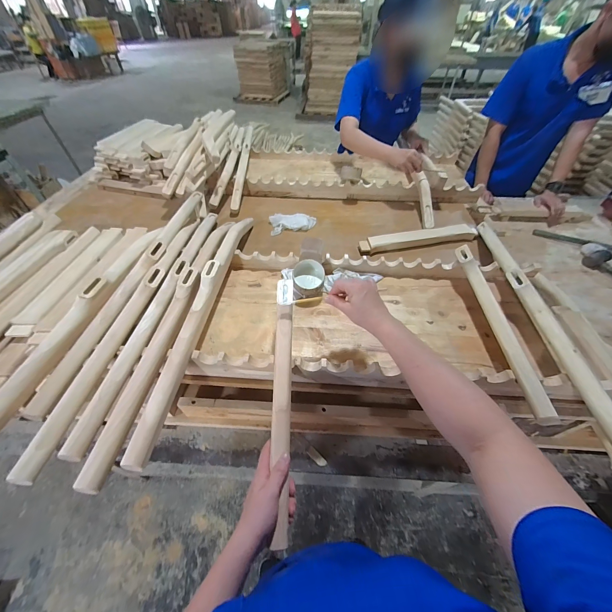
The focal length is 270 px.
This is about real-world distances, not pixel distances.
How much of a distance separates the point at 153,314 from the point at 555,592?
0.644m

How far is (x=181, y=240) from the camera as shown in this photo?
0.755m

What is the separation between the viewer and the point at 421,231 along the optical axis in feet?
2.777

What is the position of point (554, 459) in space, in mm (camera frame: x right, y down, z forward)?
(577, 356, 626)

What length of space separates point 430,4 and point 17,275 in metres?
1.475

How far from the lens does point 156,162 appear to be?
1.059 m

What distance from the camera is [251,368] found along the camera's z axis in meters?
0.523

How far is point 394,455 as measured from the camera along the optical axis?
617 mm

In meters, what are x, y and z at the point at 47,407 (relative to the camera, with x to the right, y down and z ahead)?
(-0.440, 0.173, 0.458)

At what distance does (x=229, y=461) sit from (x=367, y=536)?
86.0 centimetres

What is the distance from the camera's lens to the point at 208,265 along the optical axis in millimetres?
641

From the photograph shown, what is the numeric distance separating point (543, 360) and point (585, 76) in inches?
44.55

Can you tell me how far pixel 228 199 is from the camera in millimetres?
1064

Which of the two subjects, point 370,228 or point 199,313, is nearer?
point 199,313

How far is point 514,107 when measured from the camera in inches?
43.99

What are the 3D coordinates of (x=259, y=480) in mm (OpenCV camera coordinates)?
(-68, 257, 397)

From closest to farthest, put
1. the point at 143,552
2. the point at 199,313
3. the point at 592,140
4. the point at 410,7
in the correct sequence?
the point at 199,313
the point at 410,7
the point at 143,552
the point at 592,140

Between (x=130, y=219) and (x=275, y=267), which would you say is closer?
(x=275, y=267)

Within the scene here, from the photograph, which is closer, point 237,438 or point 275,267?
point 237,438

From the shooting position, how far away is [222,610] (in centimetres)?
24.5

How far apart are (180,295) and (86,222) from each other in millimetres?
628

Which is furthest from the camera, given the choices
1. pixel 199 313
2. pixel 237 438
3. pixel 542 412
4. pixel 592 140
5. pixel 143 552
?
pixel 592 140

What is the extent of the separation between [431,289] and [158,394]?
2.156 feet
